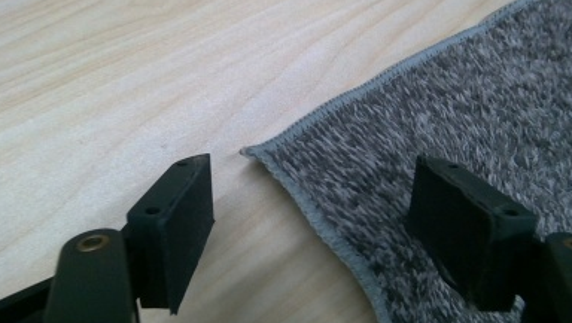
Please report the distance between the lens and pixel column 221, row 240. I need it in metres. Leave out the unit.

0.111

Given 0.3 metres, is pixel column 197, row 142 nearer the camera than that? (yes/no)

yes

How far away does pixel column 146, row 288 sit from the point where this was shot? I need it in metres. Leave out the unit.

0.069

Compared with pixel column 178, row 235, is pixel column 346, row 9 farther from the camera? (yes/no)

yes

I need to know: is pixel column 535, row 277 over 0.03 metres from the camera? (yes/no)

yes

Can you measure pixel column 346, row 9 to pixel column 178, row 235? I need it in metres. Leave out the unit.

0.131

